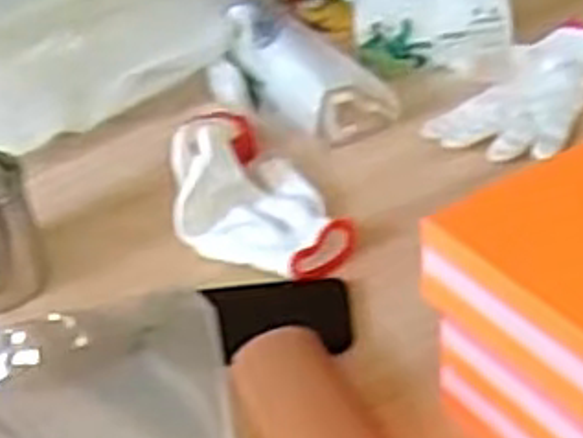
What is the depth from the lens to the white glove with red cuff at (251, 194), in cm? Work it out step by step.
Opposite edges: (179, 126), (328, 275)
Real size across the line of sight ≈ 16.3 cm
Apparent size = √((328 - 179)² + (275 - 126)²) = 211 px
Focal length ≈ 1130 px
Depth = focal length × real size / apparent size = 1130 × 16.3 / 211 = 87.3 cm
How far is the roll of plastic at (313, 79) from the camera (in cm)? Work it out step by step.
Opposite edges: (229, 9), (392, 120)
Real size across the line of sight ≈ 17.1 cm
Apparent size = √((392 - 229)² + (120 - 9)²) = 197 px
Depth = focal length × real size / apparent size = 1130 × 17.1 / 197 = 98.1 cm
